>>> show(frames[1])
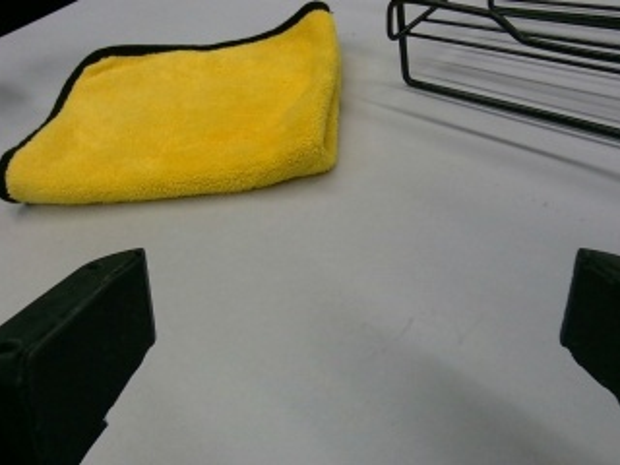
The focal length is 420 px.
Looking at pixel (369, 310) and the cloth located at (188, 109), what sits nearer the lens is pixel (369, 310).
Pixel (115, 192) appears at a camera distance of 235mm.
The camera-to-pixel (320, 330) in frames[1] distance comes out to 163mm.
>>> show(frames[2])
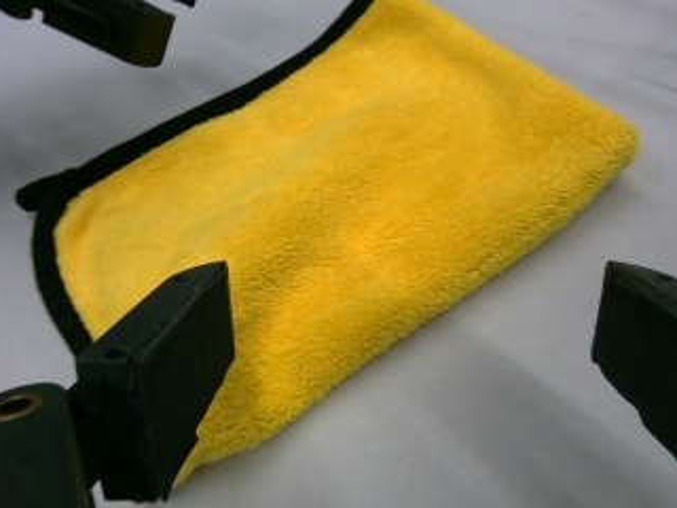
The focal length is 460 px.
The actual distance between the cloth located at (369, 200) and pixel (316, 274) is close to 35mm.
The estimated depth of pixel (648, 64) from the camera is 194mm.
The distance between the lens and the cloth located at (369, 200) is 170mm.
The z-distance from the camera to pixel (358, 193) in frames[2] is 171mm.
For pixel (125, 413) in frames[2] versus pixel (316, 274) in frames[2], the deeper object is pixel (316, 274) in frames[2].
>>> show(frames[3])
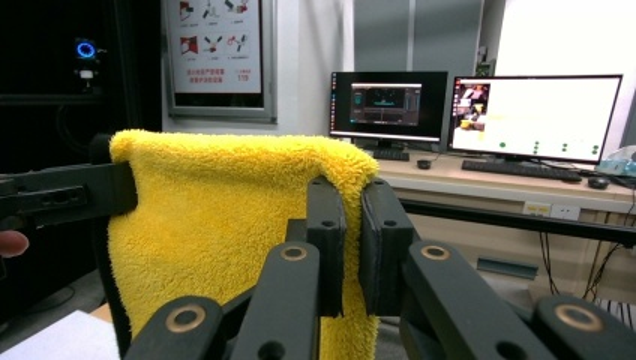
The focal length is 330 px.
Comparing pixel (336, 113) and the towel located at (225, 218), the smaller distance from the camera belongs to the towel located at (225, 218).
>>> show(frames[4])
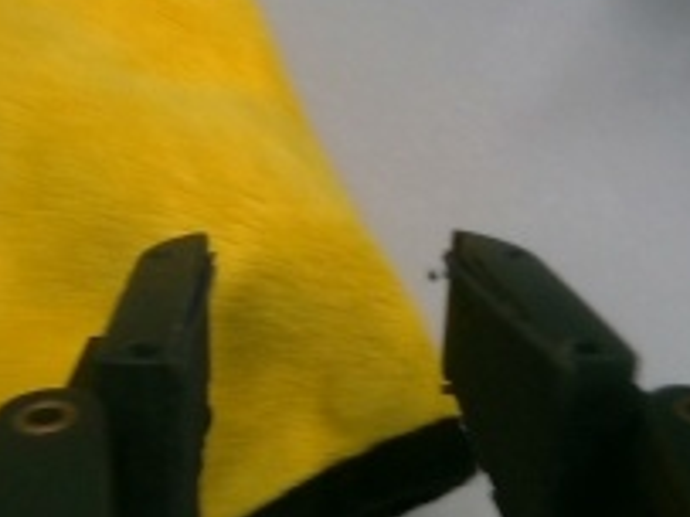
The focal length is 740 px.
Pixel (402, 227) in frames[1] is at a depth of 187mm.
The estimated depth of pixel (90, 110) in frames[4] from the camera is 149mm.
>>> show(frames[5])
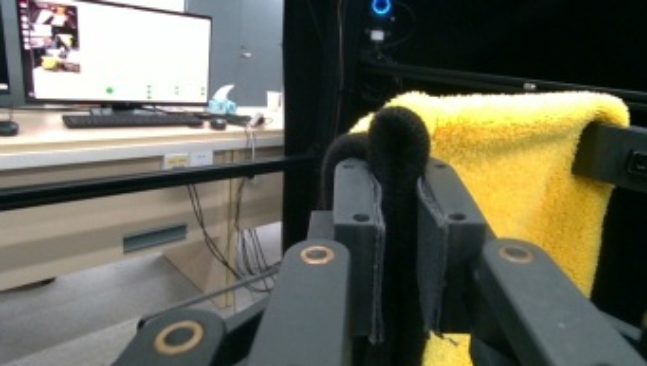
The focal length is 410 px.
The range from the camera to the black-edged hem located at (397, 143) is 80mm.
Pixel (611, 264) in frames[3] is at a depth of 1146mm.
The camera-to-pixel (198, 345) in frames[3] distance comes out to 47mm.
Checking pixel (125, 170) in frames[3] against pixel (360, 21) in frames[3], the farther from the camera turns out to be pixel (360, 21) in frames[3].
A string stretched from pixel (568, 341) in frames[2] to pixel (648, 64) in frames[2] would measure 142mm.
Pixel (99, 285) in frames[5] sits 1807mm from the camera.
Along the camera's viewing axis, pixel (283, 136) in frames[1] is 220mm out.
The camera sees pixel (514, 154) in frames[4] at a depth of 203mm.
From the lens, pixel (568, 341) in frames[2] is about 138mm away.
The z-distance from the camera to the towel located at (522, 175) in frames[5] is 157mm.
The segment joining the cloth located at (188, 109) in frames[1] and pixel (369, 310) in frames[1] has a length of 178mm.
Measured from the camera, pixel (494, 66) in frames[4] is 219mm away.
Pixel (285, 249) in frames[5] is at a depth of 1552mm.
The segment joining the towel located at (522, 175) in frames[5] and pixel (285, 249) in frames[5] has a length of 1434mm.
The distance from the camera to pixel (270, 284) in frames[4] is 145mm.
